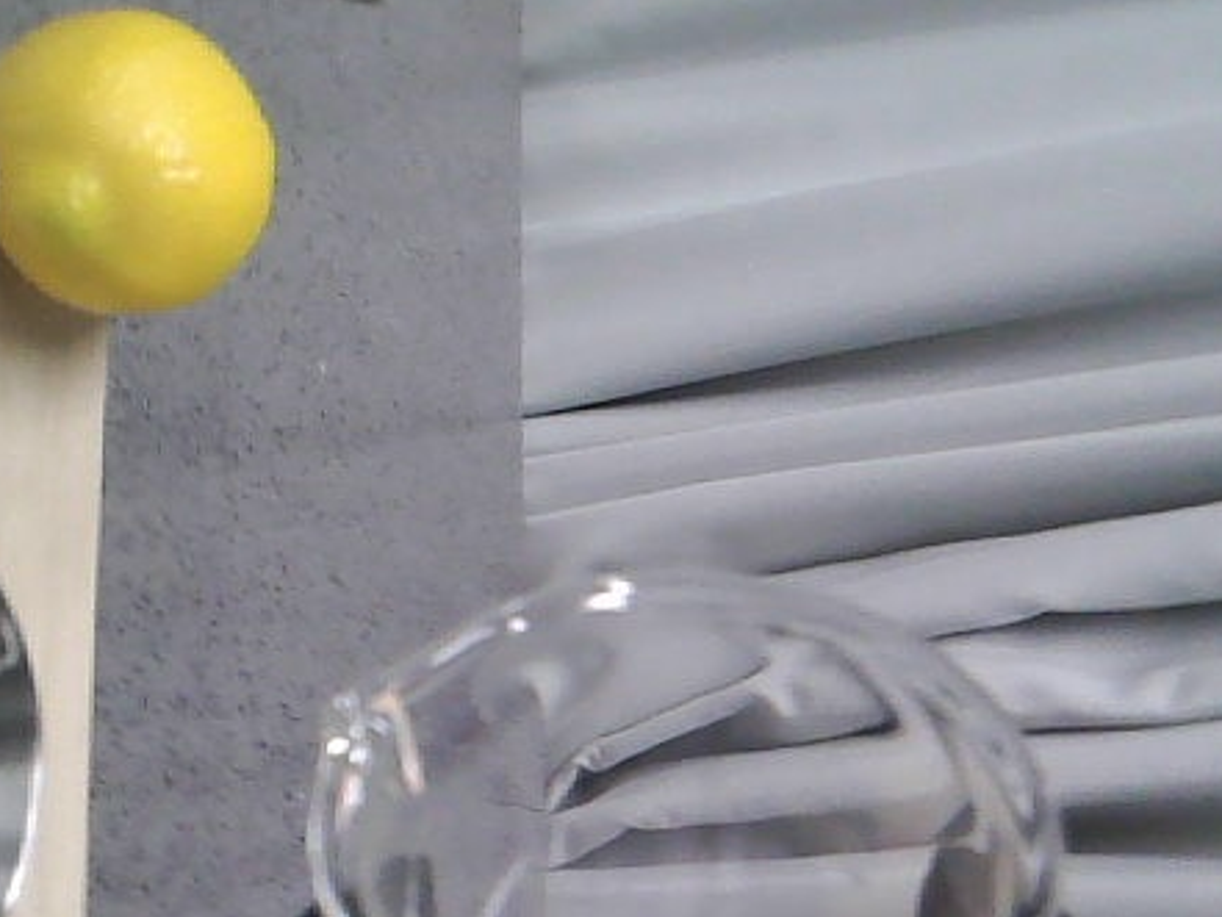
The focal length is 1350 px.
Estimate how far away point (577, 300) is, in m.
0.715
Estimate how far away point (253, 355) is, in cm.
46.6
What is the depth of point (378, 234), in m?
0.566
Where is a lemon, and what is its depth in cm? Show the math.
Position in the image: (117, 123)
Edges: (88, 11), (165, 305)
Size in the image = √((165 − 88)² + (305 − 11)²) = 304 px
Actual size ≈ 6.6 cm
Depth = focal length × actual size ÷ size in the image = 1350 × 6.6 ÷ 304 = 29.3 cm
